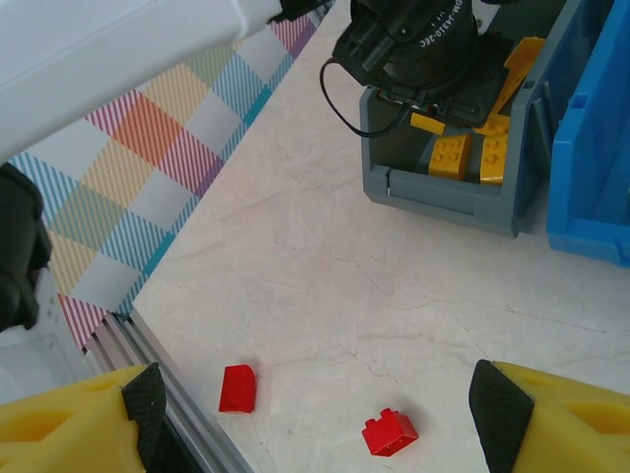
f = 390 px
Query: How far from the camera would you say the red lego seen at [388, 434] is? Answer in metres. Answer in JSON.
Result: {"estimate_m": 0.294}
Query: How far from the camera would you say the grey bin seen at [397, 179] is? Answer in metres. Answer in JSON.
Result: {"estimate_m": 0.369}
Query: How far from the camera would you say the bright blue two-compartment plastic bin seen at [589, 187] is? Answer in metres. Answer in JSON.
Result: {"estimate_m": 0.281}
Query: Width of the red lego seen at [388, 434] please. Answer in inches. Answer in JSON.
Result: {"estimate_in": 1.6}
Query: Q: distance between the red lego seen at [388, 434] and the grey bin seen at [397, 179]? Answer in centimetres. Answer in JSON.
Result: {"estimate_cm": 22.0}
